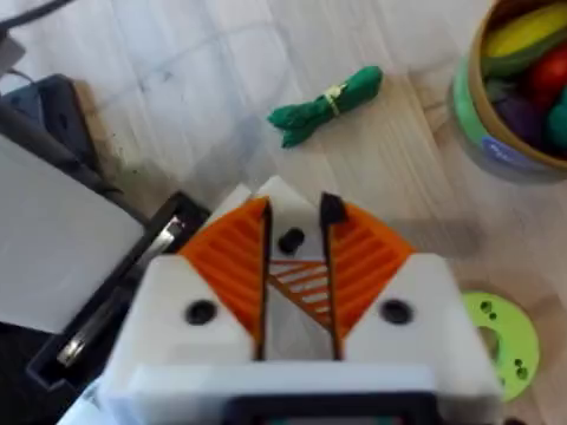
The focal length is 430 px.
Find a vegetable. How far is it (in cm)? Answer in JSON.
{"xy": [327, 99], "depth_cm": 37.2}
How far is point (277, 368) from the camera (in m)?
0.11
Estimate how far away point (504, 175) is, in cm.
37.7
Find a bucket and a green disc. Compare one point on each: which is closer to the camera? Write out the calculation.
Bucket: at (508, 154), depth ≈ 31.2 cm
Green disc: at (502, 342), depth ≈ 35.0 cm
Depths: 31.2 < 35.0
Closer to the camera: bucket
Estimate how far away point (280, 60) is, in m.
0.41
